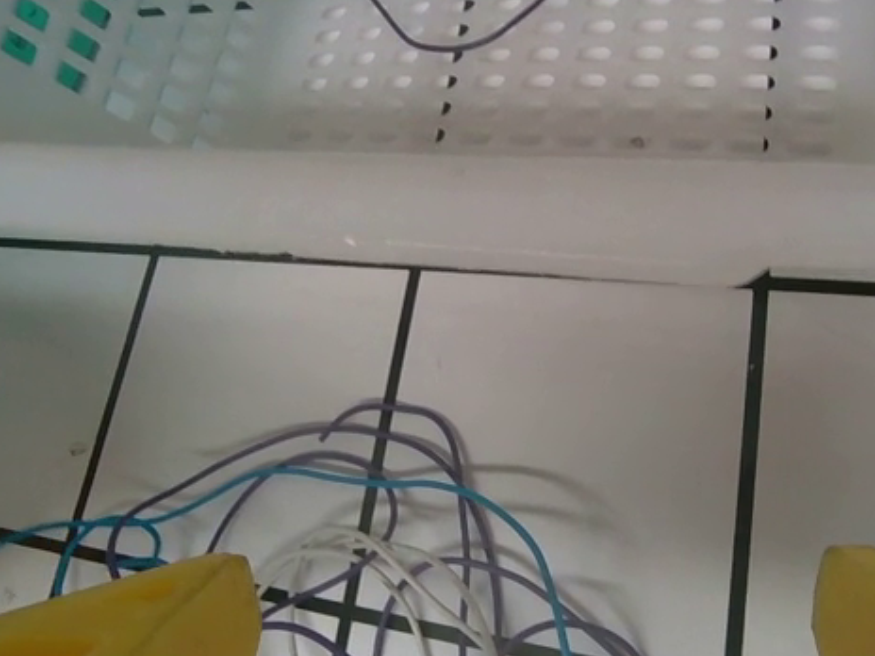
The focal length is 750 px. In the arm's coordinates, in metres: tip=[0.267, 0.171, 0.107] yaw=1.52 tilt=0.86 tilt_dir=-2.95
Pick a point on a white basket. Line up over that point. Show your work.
White basket: pixel (847, 66)
Where the gripper would land: (644, 589)
Gap right in the image: about 0.066 m
Gap up in the image: about 0.132 m
Image right, in the arm's axes = (cos(yaw), sin(yaw)) = (cos(1.52), sin(1.52)) = (0.051, 0.999)
Image up, in the arm's axes = (-sin(yaw), cos(yaw)) = (-0.999, 0.051)
Move = gap right * image right + gap up * image up = 0.066 * (0.051, 0.999) + 0.132 * (-0.999, 0.051) = (-0.129, 0.073) m
Goal = tip + move = (0.267, 0.171) + (-0.129, 0.073) = (0.138, 0.244) m
Distance to move = sqrt((-0.129)^2 + 0.073^2) = 0.148 m
Lined up before the move (within 0.02 m)? 0.148 >= 0.02, so no
